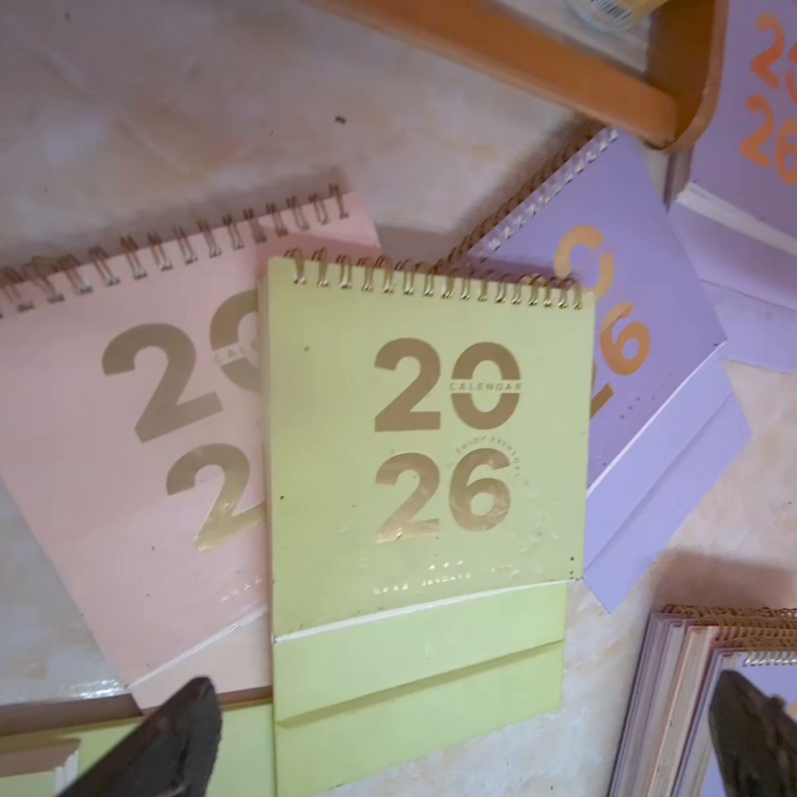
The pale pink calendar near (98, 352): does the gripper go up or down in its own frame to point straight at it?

Go up.

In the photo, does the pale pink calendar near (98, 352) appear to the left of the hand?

Yes.

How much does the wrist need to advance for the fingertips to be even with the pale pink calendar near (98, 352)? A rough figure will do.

The pale pink calendar near (98, 352): 10 centimeters.

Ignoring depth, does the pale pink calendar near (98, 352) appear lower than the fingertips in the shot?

No.

